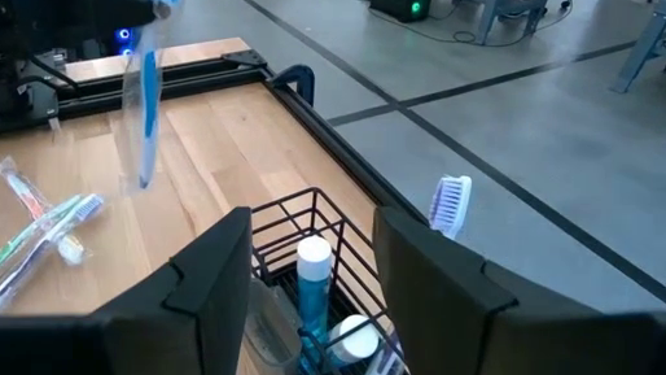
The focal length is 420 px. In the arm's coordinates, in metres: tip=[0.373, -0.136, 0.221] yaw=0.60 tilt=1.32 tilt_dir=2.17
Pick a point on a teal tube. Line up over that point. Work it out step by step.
Teal tube: at (312, 284)
Where the gripper would land: below the image
Error right in the image ≈ 0.014 m
Error up in the image ≈ 0.101 m
Image right, in the arm's axes = (cos(yaw), sin(yaw)) = (cos(0.60), sin(0.60)) = (0.825, 0.565)
Image up, in the arm's axes = (-sin(yaw), cos(yaw)) = (-0.565, 0.825)
Move = error right × image right + error up × image up = 0.014 × (0.825, 0.565) + 0.101 × (-0.565, 0.825) = (-0.046, 0.091) m
Target = tip + move = (0.373, -0.136) + (-0.046, 0.091) = (0.327, -0.045) m
Length of the move = √((-0.046)² + 0.091²) = 0.102 m
Lined up before moving (within 0.02 m)? 0.102 ≥ 0.02, so no
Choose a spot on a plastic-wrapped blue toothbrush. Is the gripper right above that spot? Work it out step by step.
Plastic-wrapped blue toothbrush: at (150, 60)
Where the gripper would land: below the image
Error right in the image ≈ -0.084 m
Error up in the image ≈ 0.147 m
Image right, in the arm's axes = (cos(yaw), sin(yaw)) = (cos(0.60), sin(0.60)) = (0.825, 0.565)
Image up, in the arm's axes = (-sin(yaw), cos(yaw)) = (-0.565, 0.825)
Move = error right × image right + error up × image up = -0.084 × (0.825, 0.565) + 0.147 × (-0.565, 0.825) = (-0.152, 0.074) m
Target = tip + move = (0.373, -0.136) + (-0.152, 0.074) = (0.221, -0.062) m
Length of the move = √((-0.152)² + 0.074²) = 0.169 m
Lined up (within 0.02 m)? 0.169 ≥ 0.02, so no
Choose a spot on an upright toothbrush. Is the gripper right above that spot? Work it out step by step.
Upright toothbrush: at (448, 204)
Where the gripper would land: below the image
Error right in the image ≈ 0.082 m
Error up in the image ≈ 0.091 m
Image right, in the arm's axes = (cos(yaw), sin(yaw)) = (cos(0.60), sin(0.60)) = (0.825, 0.565)
Image up, in the arm's axes = (-sin(yaw), cos(yaw)) = (-0.565, 0.825)
Move = error right × image right + error up × image up = 0.082 × (0.825, 0.565) + 0.091 × (-0.565, 0.825) = (0.016, 0.121) m
Target = tip + move = (0.373, -0.136) + (0.016, 0.121) = (0.389, -0.015) m
Length of the move = √(0.016² + 0.121²) = 0.122 m
Lined up (within 0.02 m)? 0.122 ≥ 0.02, so no
